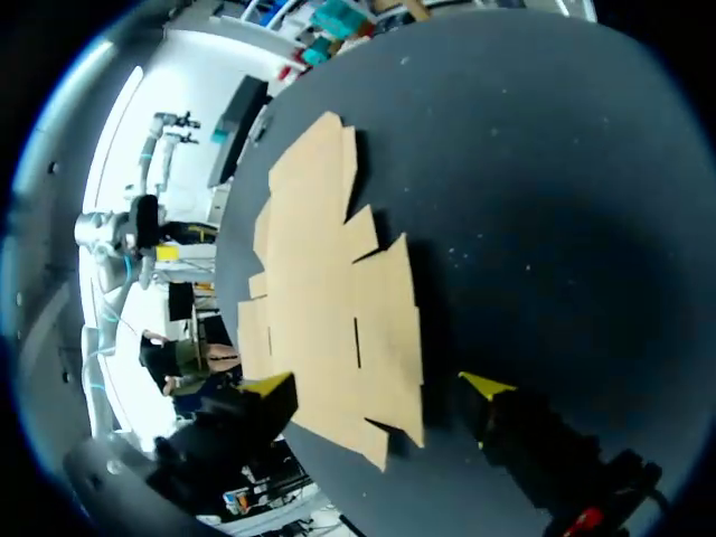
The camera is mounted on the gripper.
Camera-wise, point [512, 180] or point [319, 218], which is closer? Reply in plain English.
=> It looks like point [512, 180] is nearer.
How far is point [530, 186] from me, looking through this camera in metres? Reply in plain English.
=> About 0.110 m.
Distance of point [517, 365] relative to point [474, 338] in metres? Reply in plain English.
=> approx 0.033 m
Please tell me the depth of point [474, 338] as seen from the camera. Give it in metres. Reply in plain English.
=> 0.133 m or so.
